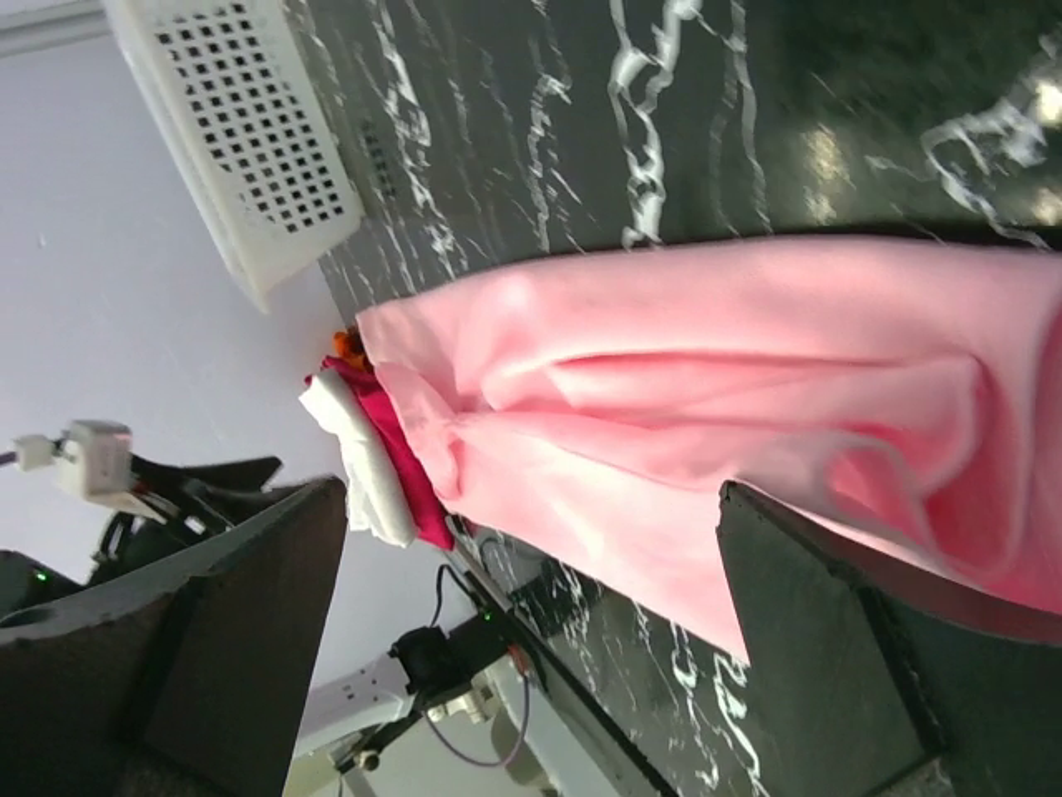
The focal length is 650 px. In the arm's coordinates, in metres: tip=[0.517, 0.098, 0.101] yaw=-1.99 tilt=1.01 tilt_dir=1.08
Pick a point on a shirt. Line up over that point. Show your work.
Shirt: pixel (716, 414)
Spot straight below the gripper: (776, 361)
Error right in the picture ≈ -0.013 m
Error up in the picture ≈ -0.032 m
Picture right, in the arm's axes = (cos(yaw), sin(yaw)) = (cos(-1.99), sin(-1.99)) = (-0.407, -0.913)
Picture up, in the arm's axes = (-sin(yaw), cos(yaw)) = (0.913, -0.407)
Move = error right · picture right + error up · picture up = -0.013 · (-0.407, -0.913) + (-0.032) · (0.913, -0.407) = (-0.024, 0.025) m
Target = tip + move = (0.517, 0.098) + (-0.024, 0.025) = (0.493, 0.123) m
Length of the move = √((-0.024)² + 0.025²) = 0.035 m
Lined up already (within 0.02 m)? 0.035 ≥ 0.02, so no
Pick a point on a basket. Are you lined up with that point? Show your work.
Basket: pixel (249, 133)
Spot straight below the gripper: (776, 361)
Error right in the picture ≈ -0.419 m
Error up in the picture ≈ -0.075 m, after correcting for the viewing angle (in raw pixels, the point is above the landing spot)
Picture right, in the arm's axes = (cos(yaw), sin(yaw)) = (cos(-1.99), sin(-1.99)) = (-0.407, -0.913)
Picture up, in the arm's axes = (-sin(yaw), cos(yaw)) = (0.913, -0.407)
Move = error right · picture right + error up · picture up = -0.419 · (-0.407, -0.913) + (-0.075) · (0.913, -0.407) = (0.102, 0.413) m
Target = tip + move = (0.517, 0.098) + (0.102, 0.413) = (0.619, 0.511) m
Length of the move = √(0.102² + 0.413²) = 0.425 m
Lined up (within 0.02 m)? 0.425 ≥ 0.02, so no
